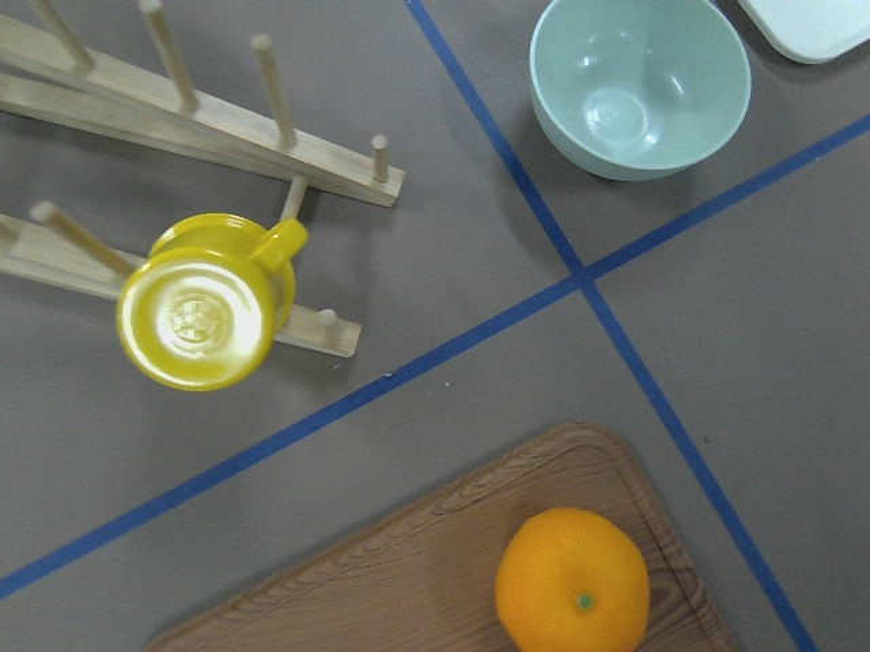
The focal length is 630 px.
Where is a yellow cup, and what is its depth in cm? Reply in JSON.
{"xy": [204, 309], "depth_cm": 27.2}
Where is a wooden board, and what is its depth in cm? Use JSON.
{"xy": [405, 584], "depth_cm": 33.7}
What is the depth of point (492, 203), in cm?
40.5
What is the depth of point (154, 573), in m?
0.34
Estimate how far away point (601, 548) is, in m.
0.30
